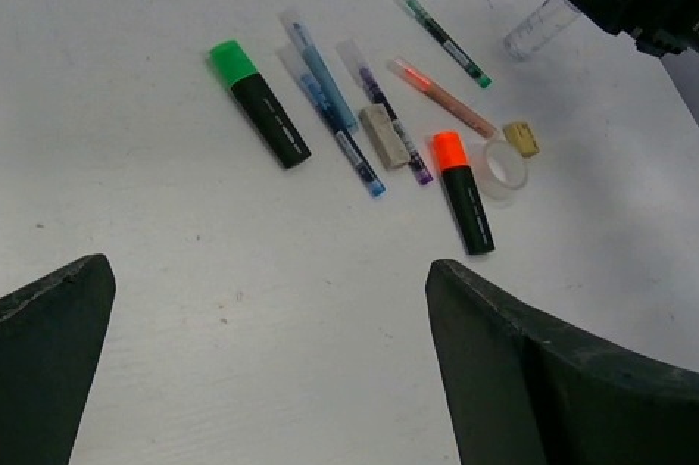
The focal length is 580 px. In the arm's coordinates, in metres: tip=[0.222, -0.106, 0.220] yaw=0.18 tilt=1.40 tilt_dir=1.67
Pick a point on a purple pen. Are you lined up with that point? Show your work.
Purple pen: at (346, 49)
Going straight down, the gripper lands at: (118, 401)
Error right in the image ≈ 0.148 m
Error up in the image ≈ 0.302 m
Image right, in the arm's axes = (cos(yaw), sin(yaw)) = (cos(0.18), sin(0.18)) = (0.984, 0.179)
Image up, in the arm's axes = (-sin(yaw), cos(yaw)) = (-0.179, 0.984)
Move = error right × image right + error up × image up = 0.148 × (0.984, 0.179) + 0.302 × (-0.179, 0.984) = (0.092, 0.324) m
New position = tip + move = (0.222, -0.106) + (0.092, 0.324) = (0.314, 0.218) m
Distance to move = √(0.092² + 0.324²) = 0.337 m
Lined up (within 0.02 m)? 0.337 ≥ 0.02, so no
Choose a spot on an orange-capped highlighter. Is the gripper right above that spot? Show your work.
Orange-capped highlighter: at (456, 178)
Going straight down, the gripper lands at: (118, 401)
Error right in the image ≈ 0.242 m
Error up in the image ≈ 0.191 m
Image right, in the arm's axes = (cos(yaw), sin(yaw)) = (cos(0.18), sin(0.18)) = (0.984, 0.179)
Image up, in the arm's axes = (-sin(yaw), cos(yaw)) = (-0.179, 0.984)
Move = error right × image right + error up × image up = 0.242 × (0.984, 0.179) + 0.191 × (-0.179, 0.984) = (0.204, 0.231) m
New position = tip + move = (0.222, -0.106) + (0.204, 0.231) = (0.426, 0.125) m
Distance to move = √(0.204² + 0.231²) = 0.308 m
Lined up (within 0.02 m)? 0.308 ≥ 0.02, so no
